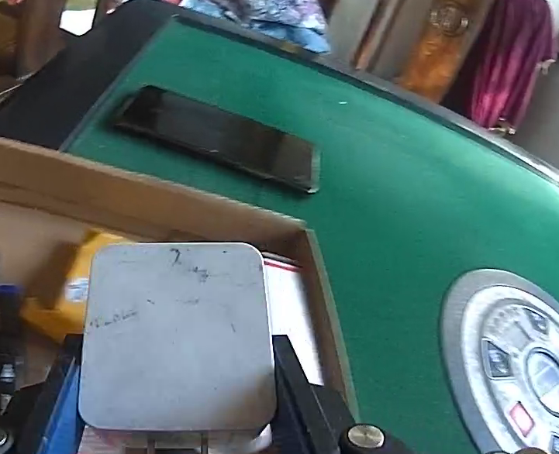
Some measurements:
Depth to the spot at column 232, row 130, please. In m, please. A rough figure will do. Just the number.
0.37
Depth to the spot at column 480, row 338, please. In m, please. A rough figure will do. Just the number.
0.32
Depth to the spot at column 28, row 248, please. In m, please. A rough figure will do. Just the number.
0.21
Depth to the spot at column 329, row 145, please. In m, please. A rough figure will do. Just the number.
0.43
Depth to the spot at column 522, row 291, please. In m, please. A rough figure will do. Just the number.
0.39
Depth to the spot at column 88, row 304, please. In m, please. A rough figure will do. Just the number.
0.11
